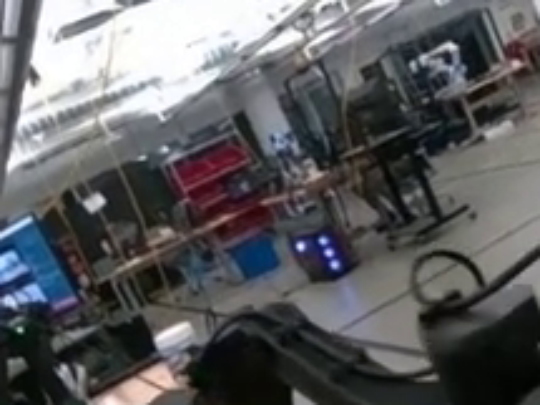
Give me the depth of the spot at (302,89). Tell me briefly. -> The depth of the spot at (302,89) is 5.72 m.
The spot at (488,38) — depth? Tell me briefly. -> Seen from the camera, the spot at (488,38) lies at a depth of 5.77 m.
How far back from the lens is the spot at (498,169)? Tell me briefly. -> The distance between the lens and the spot at (498,169) is 6.01 m.
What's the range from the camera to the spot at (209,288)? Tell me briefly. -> The z-distance from the camera to the spot at (209,288) is 5.73 m.
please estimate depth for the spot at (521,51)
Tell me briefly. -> In this image, the depth of the spot at (521,51) is roughly 5.75 m.
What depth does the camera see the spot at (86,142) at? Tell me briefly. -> The distance between the lens and the spot at (86,142) is 5.50 m.
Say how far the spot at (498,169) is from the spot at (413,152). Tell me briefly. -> Straight-line distance, the spot at (498,169) to the spot at (413,152): 0.68 m.
